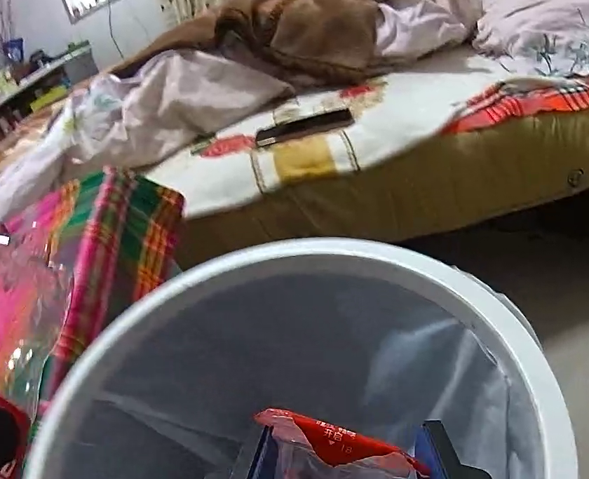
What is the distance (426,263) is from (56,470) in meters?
0.21

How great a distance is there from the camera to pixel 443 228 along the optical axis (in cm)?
63.5

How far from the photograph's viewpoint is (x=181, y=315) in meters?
0.24

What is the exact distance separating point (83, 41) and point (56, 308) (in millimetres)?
2718

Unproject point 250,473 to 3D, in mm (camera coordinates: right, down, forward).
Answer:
(-11, 50, 84)

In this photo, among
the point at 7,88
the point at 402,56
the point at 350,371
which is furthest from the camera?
the point at 7,88

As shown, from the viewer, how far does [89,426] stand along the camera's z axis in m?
0.20

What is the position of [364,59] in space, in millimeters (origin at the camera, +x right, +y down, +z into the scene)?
(132, -372, 821)

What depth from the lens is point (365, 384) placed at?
0.759ft

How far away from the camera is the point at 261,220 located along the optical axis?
0.60m

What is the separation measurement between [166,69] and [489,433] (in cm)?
83.1

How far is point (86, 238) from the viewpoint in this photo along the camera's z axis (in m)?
0.36

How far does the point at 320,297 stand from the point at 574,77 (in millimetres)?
664

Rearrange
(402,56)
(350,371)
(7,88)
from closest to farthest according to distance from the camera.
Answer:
1. (350,371)
2. (402,56)
3. (7,88)

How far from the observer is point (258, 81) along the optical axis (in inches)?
31.95

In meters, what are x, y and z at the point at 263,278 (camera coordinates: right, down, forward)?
(-0.017, 0.021, 0.236)

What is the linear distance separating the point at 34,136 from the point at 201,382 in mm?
1455

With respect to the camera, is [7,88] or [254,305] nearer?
[254,305]

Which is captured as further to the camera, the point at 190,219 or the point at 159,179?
the point at 159,179

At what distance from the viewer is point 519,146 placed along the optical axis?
575mm

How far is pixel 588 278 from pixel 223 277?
0.84 metres

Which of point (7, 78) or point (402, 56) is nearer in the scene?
point (402, 56)

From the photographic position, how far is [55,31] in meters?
2.24
